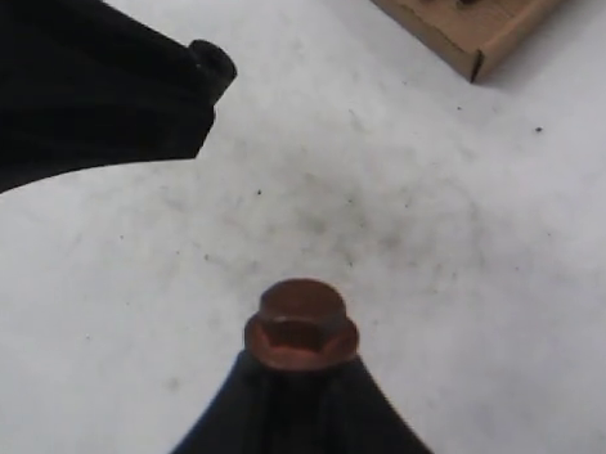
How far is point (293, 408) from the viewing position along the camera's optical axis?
107 mm

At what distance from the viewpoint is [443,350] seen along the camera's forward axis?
0.375 metres

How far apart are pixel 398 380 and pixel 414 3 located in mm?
250

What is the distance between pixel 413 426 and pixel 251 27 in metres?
0.289

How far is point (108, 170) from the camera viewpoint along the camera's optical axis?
1.460ft

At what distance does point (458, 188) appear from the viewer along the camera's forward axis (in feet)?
1.304

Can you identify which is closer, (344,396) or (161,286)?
(344,396)

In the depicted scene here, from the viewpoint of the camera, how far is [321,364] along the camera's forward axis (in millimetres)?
104

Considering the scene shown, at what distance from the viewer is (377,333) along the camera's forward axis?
385mm

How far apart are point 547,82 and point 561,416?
0.665 ft

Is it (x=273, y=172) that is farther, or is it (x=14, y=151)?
(x=273, y=172)

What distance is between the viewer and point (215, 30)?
1.499 ft

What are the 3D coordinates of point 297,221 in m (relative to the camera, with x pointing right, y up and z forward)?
(-0.003, 0.003, 0.411)

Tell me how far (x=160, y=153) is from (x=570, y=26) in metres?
0.320

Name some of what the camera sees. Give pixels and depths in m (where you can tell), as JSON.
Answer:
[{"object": "copper bolt", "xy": [301, 337], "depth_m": 0.105}, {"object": "sleeve", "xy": [212, 66], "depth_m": 0.204}, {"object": "box", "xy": [494, 32]}]

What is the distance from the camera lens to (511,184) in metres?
0.392

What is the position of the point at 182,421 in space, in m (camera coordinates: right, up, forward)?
(-0.075, -0.120, 0.393)

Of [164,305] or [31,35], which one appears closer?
[31,35]
